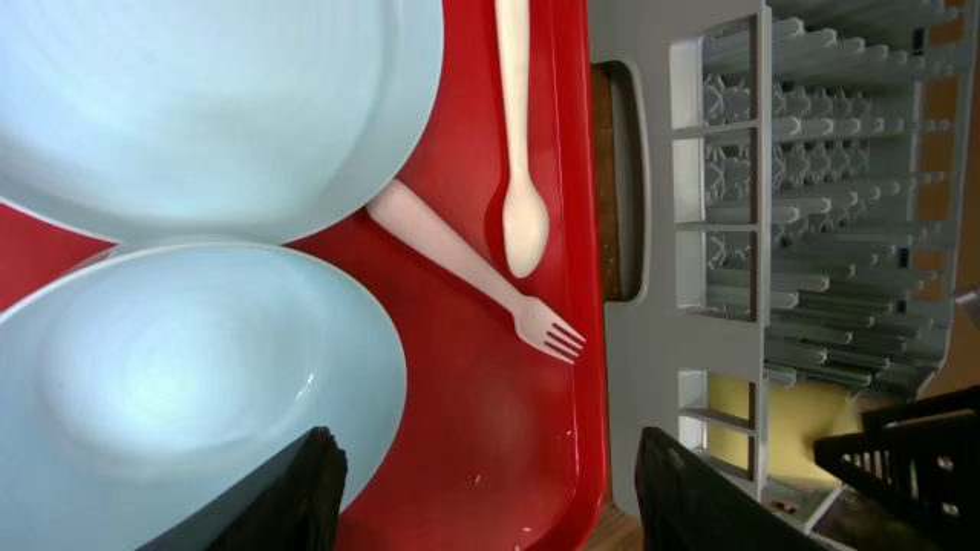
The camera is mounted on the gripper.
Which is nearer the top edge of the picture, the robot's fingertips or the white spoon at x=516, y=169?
The white spoon at x=516, y=169 is closer to the top edge than the robot's fingertips.
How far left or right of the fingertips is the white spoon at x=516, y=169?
About 1.4 centimetres to the right, I think.
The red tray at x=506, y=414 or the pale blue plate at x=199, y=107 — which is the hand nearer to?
My pick is the pale blue plate.
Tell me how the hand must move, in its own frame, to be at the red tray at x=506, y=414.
Using the gripper's own axes, the move from the fingertips to the red tray at x=506, y=414 is 0.9 centimetres to the right, 12.3 centimetres down and 15.1 centimetres forward.
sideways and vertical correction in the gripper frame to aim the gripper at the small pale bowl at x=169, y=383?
Shift 11.5 centimetres to the left and 4.0 centimetres down.
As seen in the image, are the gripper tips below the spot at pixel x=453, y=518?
No.
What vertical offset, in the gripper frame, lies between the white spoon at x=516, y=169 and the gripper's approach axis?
0.7 centimetres up in the tool frame.
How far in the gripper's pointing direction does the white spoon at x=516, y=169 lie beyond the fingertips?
About 19.4 centimetres.
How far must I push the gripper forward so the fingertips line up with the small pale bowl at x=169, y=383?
7.2 centimetres or so.
